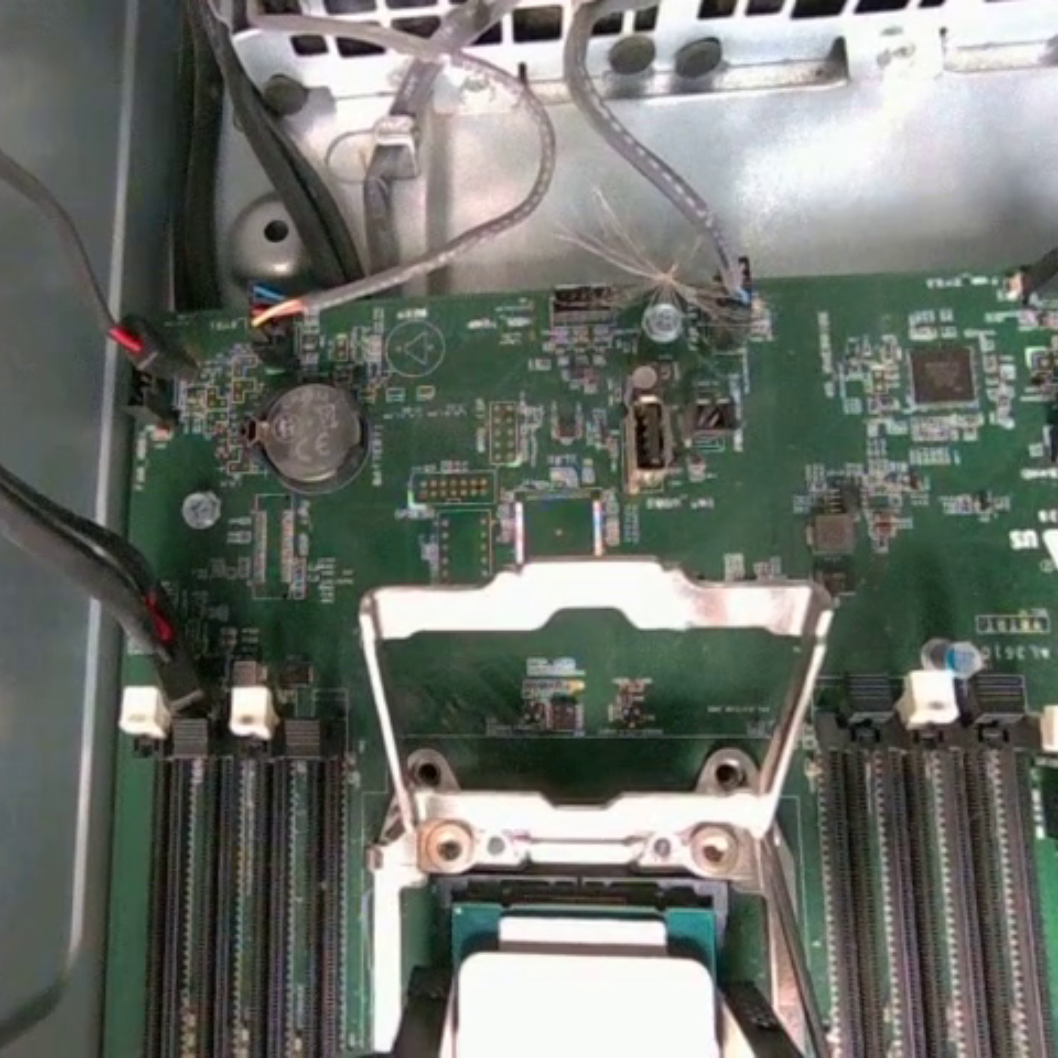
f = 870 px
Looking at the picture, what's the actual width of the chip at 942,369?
1.1 centimetres
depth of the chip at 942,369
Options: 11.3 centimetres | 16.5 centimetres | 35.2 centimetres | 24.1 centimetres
16.5 centimetres
